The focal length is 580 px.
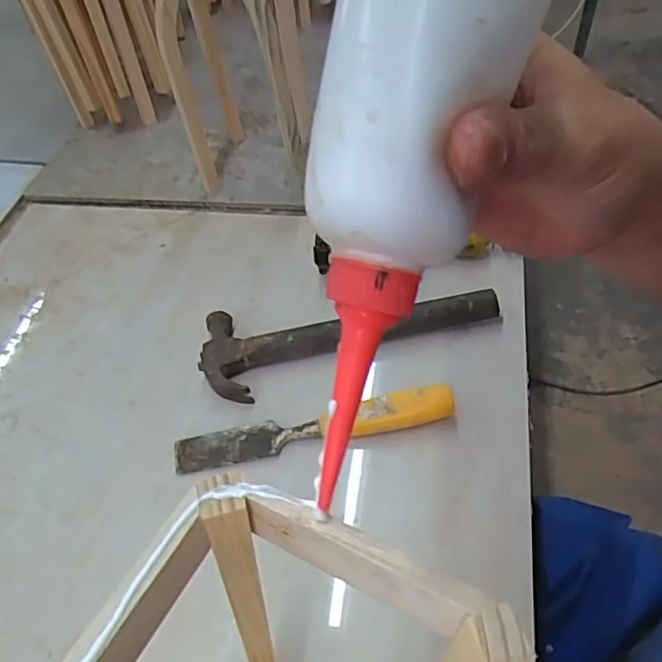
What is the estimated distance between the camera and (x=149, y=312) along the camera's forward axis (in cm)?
60.9

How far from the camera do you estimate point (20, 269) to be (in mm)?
668

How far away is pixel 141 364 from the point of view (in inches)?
22.03

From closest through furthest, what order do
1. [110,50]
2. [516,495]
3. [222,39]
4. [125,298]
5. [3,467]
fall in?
[516,495] < [3,467] < [125,298] < [110,50] < [222,39]

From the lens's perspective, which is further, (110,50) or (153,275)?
(110,50)

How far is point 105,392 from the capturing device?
0.541 m

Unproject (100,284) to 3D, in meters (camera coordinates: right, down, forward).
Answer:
(-0.253, -0.051, 0.642)

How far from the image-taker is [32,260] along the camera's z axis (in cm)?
67.6

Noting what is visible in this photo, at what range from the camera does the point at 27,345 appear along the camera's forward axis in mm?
592

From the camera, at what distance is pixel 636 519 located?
1.120 meters

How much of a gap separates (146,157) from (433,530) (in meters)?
0.621

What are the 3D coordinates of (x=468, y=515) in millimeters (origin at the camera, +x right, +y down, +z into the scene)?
(104, 140, 438)

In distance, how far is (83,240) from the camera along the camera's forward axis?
695 millimetres

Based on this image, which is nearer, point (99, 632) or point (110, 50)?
point (99, 632)

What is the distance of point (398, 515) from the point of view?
437mm

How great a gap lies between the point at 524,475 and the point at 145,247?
0.479 meters

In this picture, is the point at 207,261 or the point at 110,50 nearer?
the point at 207,261

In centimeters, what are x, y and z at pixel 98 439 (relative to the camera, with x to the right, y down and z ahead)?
(-20.6, 9.6, 51.5)

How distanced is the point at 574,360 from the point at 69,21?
3.878ft

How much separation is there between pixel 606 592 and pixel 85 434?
1.508 ft

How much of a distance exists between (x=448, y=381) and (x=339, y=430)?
12.99 inches

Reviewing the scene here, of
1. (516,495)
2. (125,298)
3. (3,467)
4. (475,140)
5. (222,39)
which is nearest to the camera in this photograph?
(475,140)

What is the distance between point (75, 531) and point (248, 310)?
25.3cm
